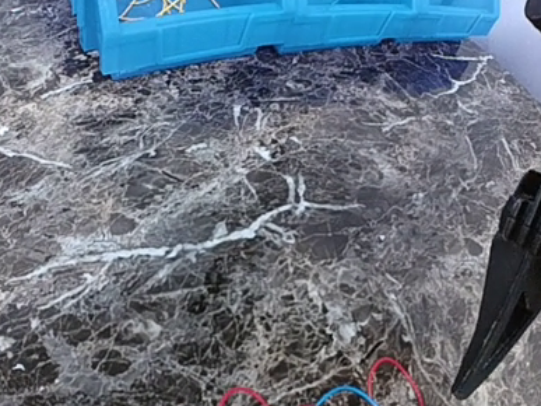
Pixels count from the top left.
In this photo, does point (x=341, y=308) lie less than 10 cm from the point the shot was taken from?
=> nope
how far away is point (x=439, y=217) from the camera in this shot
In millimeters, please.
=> 344 mm
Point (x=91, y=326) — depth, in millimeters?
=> 230 mm
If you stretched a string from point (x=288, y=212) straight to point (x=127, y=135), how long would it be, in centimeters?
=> 12.0 cm
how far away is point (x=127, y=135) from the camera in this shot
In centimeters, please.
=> 31.5 cm
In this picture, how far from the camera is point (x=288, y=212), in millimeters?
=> 308 mm
